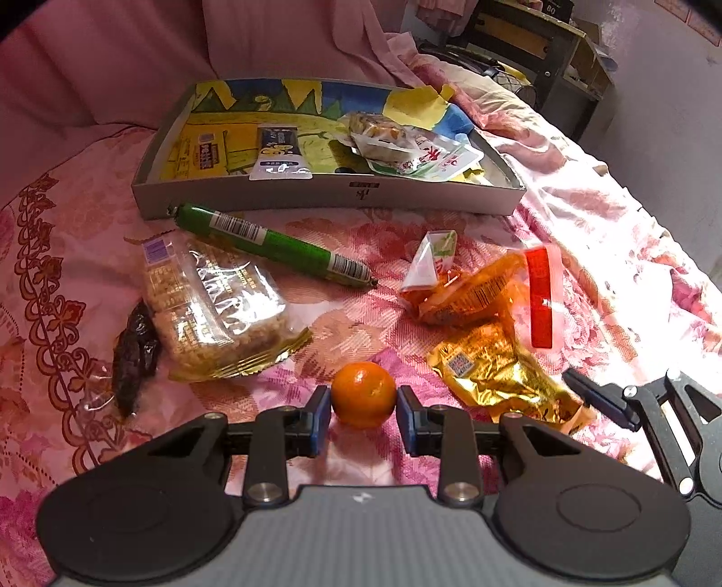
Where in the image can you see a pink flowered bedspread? x=370, y=244
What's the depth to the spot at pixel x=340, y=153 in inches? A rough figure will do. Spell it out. twelve inches
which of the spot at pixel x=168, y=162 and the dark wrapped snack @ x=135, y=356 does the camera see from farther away the spot at pixel x=168, y=162
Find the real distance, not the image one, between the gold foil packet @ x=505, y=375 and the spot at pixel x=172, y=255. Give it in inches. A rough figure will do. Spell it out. eight inches
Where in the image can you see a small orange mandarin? x=363, y=394
